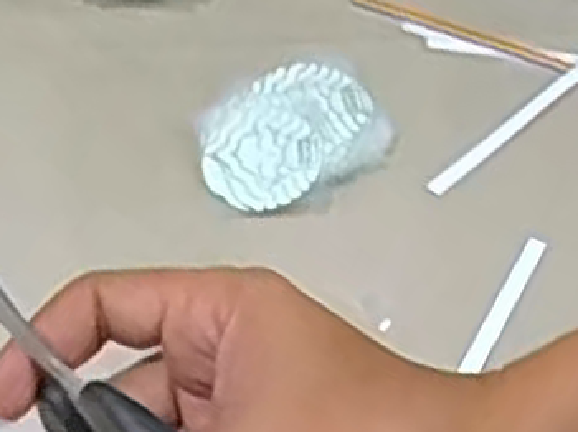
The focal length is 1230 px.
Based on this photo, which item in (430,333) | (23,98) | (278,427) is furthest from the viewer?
(23,98)

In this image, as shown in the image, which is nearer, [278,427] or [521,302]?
[278,427]

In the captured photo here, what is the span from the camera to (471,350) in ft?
2.22

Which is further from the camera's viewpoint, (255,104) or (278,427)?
(255,104)

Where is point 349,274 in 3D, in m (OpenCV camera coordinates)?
(0.033, 0.033, 0.679)

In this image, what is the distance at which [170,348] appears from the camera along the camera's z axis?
357mm

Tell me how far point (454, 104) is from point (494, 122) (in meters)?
0.03

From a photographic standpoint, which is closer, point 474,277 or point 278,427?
point 278,427

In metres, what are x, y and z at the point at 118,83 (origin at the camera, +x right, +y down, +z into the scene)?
(-0.104, -0.081, 0.754)

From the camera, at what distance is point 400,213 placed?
0.70 meters

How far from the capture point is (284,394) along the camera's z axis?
330 millimetres

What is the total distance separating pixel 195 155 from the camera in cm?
71.0

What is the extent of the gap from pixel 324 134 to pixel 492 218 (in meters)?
0.11

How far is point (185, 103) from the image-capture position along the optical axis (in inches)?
29.32

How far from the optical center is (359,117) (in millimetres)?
722

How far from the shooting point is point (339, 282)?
2.222 ft

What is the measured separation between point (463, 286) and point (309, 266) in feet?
0.29

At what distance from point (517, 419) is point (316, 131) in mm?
392

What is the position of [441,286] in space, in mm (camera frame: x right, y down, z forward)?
(85, 39, 685)

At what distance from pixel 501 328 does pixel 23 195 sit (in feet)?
0.92

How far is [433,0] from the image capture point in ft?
2.62

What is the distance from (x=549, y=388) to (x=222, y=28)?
0.48 metres

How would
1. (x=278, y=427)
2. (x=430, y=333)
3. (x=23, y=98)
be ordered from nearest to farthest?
(x=278, y=427) → (x=430, y=333) → (x=23, y=98)
